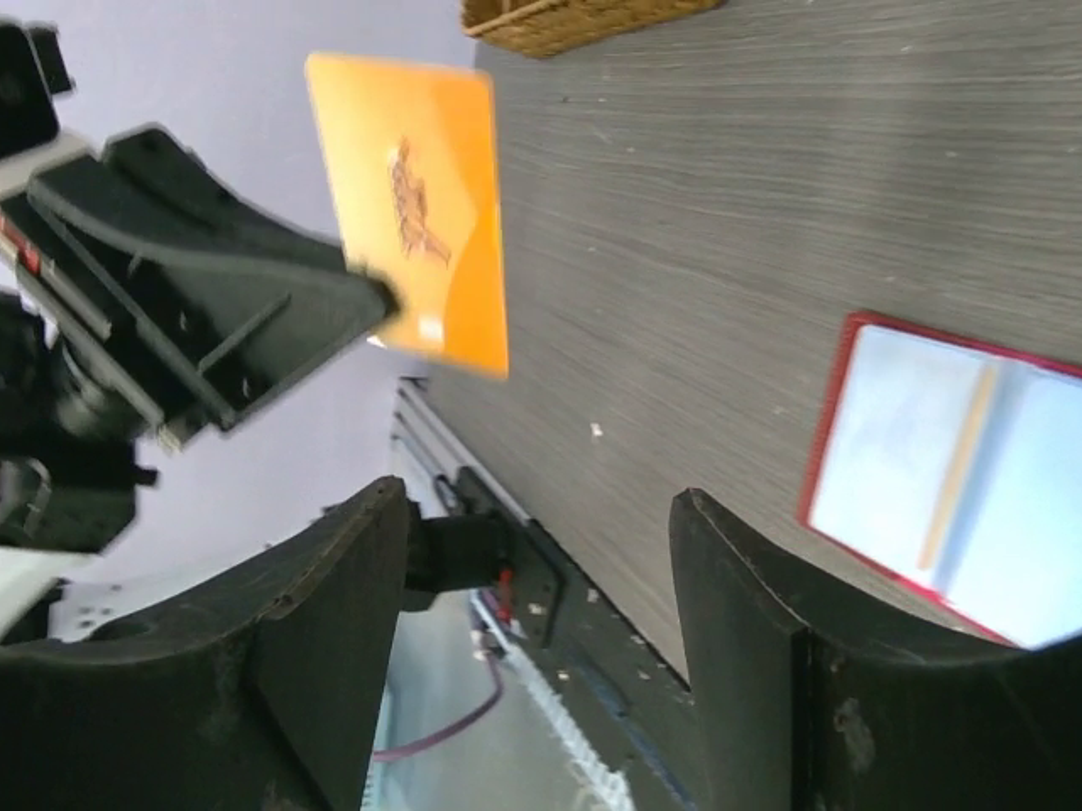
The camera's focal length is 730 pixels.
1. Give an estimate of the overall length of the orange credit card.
3.2 inches
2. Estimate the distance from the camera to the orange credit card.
7.0 inches
